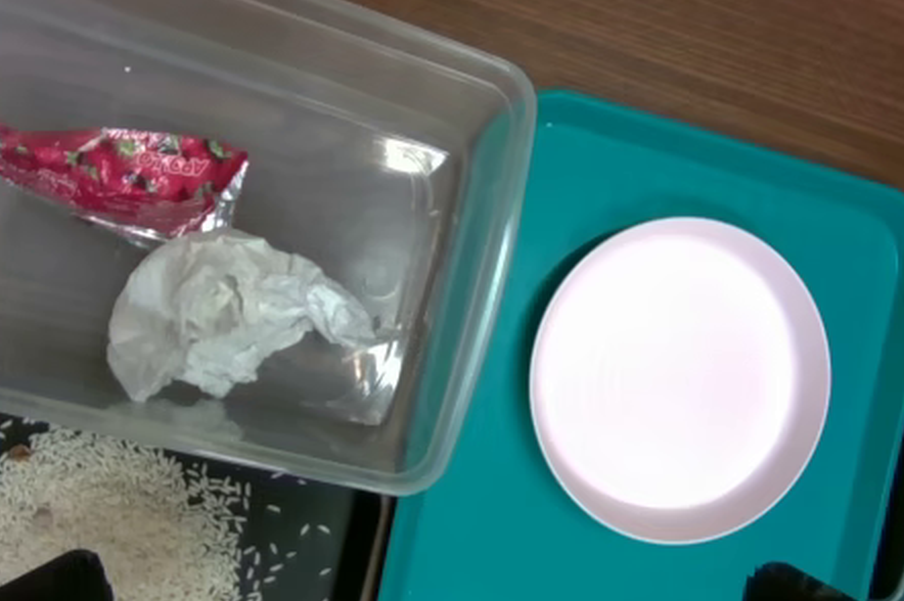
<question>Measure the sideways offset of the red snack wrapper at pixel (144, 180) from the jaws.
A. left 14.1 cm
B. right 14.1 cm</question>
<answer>A. left 14.1 cm</answer>
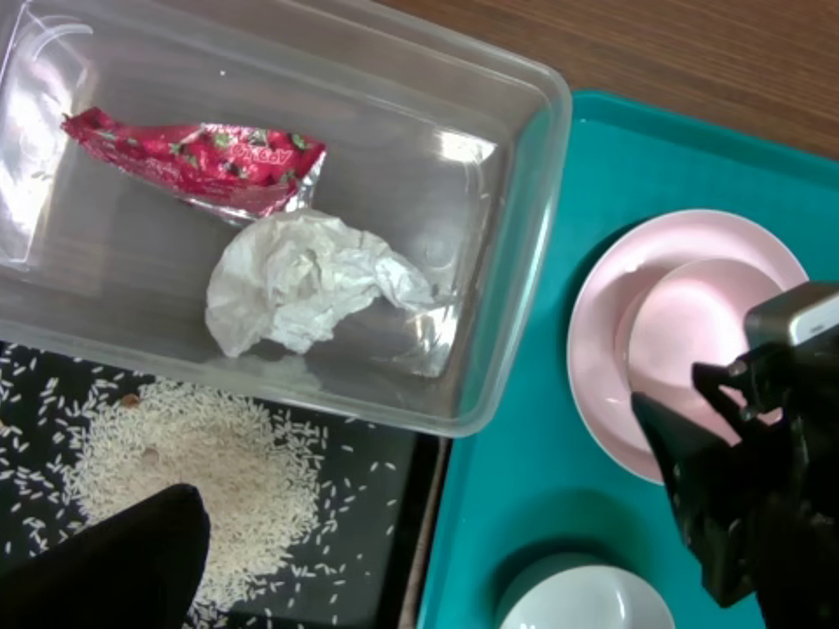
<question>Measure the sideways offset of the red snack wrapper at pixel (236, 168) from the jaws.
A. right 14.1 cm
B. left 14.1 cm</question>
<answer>B. left 14.1 cm</answer>
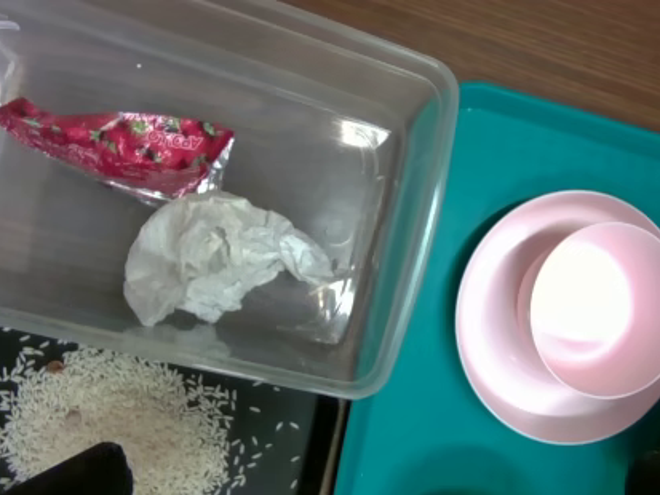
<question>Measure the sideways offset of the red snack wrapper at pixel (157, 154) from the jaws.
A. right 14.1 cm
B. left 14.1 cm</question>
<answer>B. left 14.1 cm</answer>
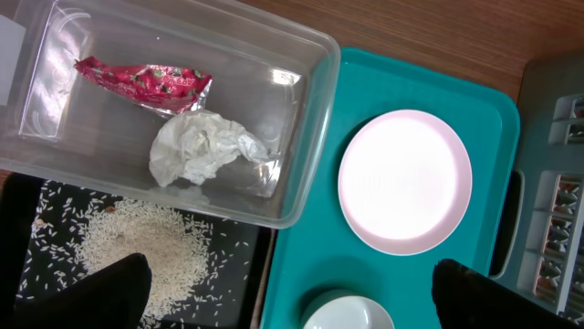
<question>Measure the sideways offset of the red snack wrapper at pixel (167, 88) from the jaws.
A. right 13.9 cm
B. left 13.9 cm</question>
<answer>B. left 13.9 cm</answer>
